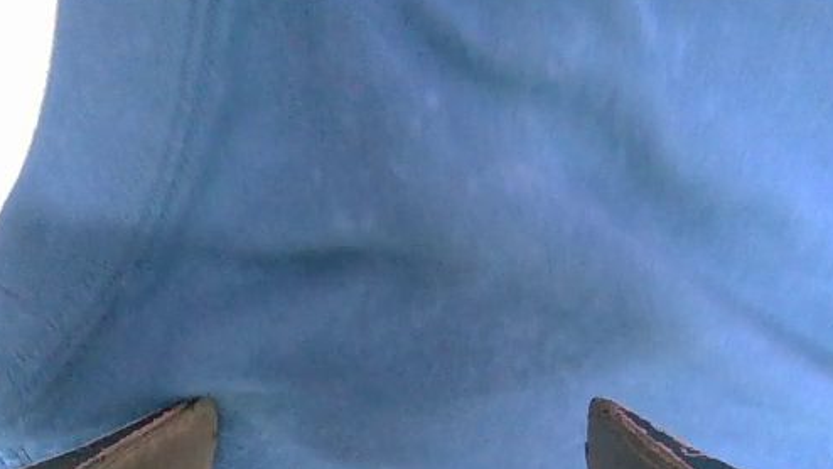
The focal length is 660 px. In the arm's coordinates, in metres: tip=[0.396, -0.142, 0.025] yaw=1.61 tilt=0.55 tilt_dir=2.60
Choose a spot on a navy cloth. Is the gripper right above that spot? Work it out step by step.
Navy cloth: pixel (402, 191)
Spot straight below the gripper: (380, 383)
Gap right in the image ≈ 0.006 m
Gap up in the image ≈ 0.047 m
Image right, in the arm's axes = (cos(yaw), sin(yaw)) = (cos(1.61), sin(1.61)) = (-0.039, 0.999)
Image up, in the arm's axes = (-sin(yaw), cos(yaw)) = (-0.999, -0.039)
Move = gap right * image right + gap up * image up = 0.006 * (-0.039, 0.999) + 0.047 * (-0.999, -0.039) = (-0.047, 0.004) m
Goal = tip + move = (0.396, -0.142) + (-0.047, 0.004) = (0.349, -0.138) m
Distance to move = sqrt((-0.047)^2 + 0.004^2) = 0.047 m
Lined up (within 0.02 m)? 0.047 >= 0.02, so no
